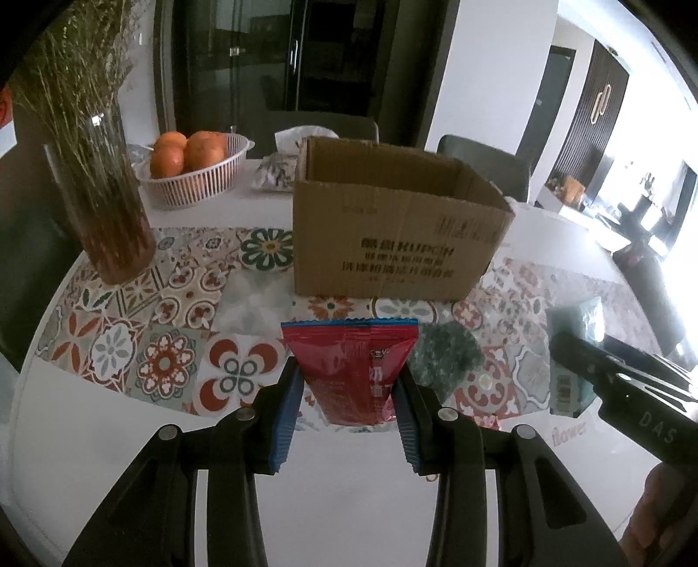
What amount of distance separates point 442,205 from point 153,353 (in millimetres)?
347

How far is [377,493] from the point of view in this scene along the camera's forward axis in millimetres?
195

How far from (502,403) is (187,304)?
0.404 metres

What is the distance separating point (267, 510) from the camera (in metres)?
0.172

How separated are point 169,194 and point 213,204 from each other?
93 millimetres

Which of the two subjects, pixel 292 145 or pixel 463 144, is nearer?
pixel 292 145

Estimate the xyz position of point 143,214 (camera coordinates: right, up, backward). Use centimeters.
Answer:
(-30.2, 12.3, -30.3)

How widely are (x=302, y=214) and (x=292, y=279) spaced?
0.413 ft

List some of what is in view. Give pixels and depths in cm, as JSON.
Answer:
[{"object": "red snack pouch", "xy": [354, 367], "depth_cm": 10.9}, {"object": "open cardboard box", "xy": [393, 227], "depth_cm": 24.8}, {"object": "tissue pack", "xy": [565, 389], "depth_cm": 11.5}]

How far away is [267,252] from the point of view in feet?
1.218

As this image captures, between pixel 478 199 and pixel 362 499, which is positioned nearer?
pixel 362 499

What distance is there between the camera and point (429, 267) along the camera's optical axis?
0.960 ft

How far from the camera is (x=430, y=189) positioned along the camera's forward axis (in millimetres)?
363

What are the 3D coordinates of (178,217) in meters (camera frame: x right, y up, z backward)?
(-0.306, 0.145, -0.407)

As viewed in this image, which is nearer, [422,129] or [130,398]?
[130,398]

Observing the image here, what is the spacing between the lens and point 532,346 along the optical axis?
1.046 feet

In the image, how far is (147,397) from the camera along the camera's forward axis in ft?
0.703

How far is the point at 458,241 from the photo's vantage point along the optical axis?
262mm
